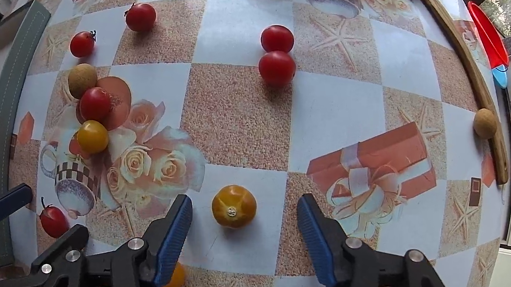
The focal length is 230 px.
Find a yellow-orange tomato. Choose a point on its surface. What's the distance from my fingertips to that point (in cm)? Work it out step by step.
Where the fingertips would meet: pixel (245, 204), depth ≈ 12.9 cm
Yellow-orange tomato: pixel (234, 205), depth ≈ 10.5 cm
Forward = object depth − fingertip depth = 10.5 − 12.9 = -2.4 cm
Right of the fingertips ≈ -0.5 cm
Down from the fingertips ≈ -0.6 cm
Distance = √(forward² + right² + down²) = √((-2.4)² + (-0.5)² + (-0.6)²) = 2.5 cm
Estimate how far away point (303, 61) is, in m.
0.138
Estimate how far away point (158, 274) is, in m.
0.064
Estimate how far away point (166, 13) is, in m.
0.149
